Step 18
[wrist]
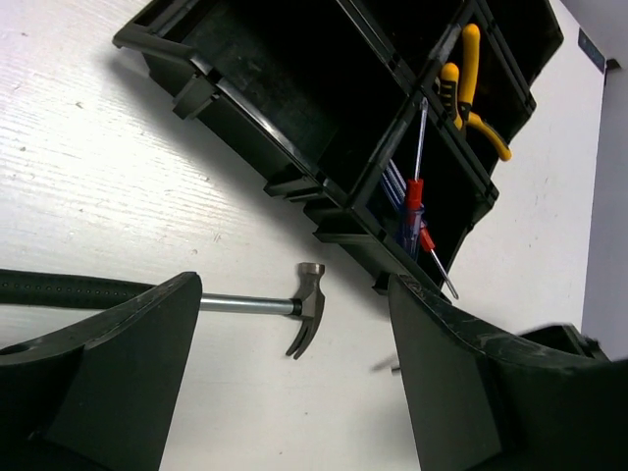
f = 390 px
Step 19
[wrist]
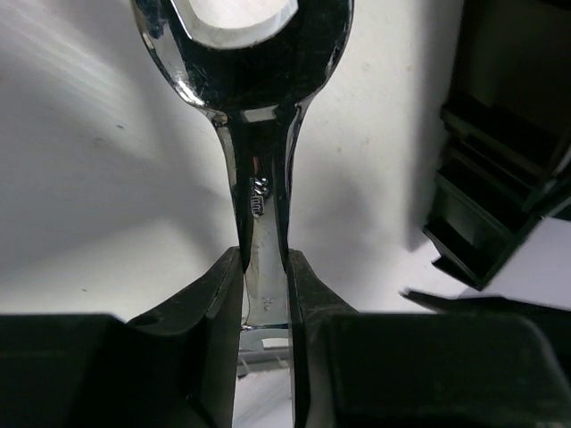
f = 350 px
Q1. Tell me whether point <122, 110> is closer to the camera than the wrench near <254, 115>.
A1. no

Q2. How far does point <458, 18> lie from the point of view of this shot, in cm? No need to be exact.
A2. 18 cm

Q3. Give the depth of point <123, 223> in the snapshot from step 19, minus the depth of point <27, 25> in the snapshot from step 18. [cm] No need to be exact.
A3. -8 cm

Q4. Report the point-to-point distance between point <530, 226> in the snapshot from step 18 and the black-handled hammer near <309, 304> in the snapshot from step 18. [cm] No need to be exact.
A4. 40 cm

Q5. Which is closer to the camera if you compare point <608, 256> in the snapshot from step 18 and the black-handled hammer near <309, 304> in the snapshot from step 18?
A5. the black-handled hammer near <309, 304> in the snapshot from step 18

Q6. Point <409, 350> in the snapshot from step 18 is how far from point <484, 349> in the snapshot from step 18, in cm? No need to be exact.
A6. 5 cm

